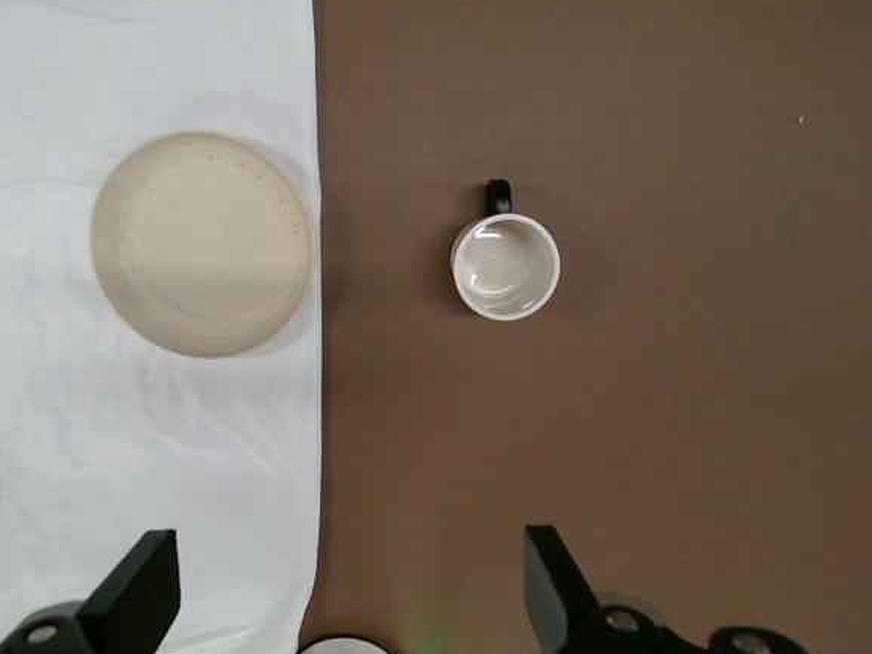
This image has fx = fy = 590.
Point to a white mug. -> (504,264)
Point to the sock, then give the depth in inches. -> I don't see any sock in this image.
